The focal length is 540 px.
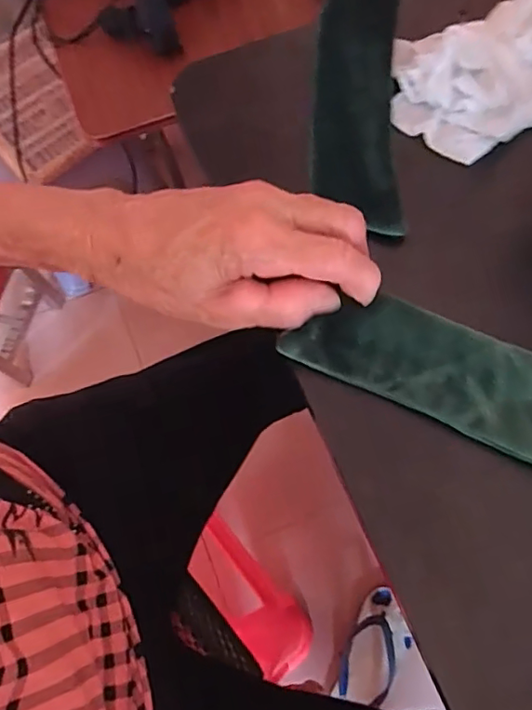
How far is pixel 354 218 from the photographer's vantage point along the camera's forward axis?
0.255 meters

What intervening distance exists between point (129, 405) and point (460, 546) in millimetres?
346

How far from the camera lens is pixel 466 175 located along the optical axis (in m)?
0.325

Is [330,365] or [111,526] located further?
[111,526]

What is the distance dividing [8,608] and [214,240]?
0.725 ft

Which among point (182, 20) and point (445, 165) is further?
point (182, 20)

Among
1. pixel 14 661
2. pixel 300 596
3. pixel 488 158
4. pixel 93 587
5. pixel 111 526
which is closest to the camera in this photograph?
pixel 14 661

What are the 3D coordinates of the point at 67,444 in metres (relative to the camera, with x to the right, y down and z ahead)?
(-0.180, 0.081, 0.498)

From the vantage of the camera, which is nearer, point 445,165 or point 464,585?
point 464,585

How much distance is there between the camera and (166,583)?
494 millimetres

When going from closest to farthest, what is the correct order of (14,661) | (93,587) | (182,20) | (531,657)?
(531,657), (14,661), (93,587), (182,20)

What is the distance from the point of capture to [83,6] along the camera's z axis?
2.495 ft

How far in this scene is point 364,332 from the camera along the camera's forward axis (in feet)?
0.942

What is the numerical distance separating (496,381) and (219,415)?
0.309 m

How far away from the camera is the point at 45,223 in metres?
0.261

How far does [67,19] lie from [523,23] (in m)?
0.678

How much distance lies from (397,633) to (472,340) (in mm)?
802

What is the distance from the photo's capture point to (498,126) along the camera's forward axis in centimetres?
32.2

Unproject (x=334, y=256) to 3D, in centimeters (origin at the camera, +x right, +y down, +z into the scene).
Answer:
(3.1, -4.4, 24.1)

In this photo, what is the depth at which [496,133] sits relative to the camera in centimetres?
32.5

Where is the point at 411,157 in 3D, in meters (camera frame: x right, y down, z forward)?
(0.092, -0.123, 0.335)

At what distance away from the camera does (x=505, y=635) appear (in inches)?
9.46

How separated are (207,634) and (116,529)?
0.405 feet
